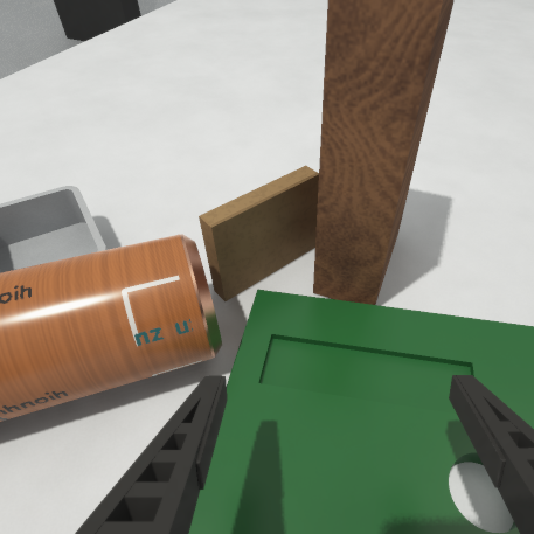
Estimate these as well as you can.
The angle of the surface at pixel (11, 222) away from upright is 0°.
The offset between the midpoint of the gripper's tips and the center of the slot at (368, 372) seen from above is 3.6 centimeters.
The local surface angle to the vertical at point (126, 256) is 80°.
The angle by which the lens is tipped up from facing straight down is 45°.
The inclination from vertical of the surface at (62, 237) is 90°.
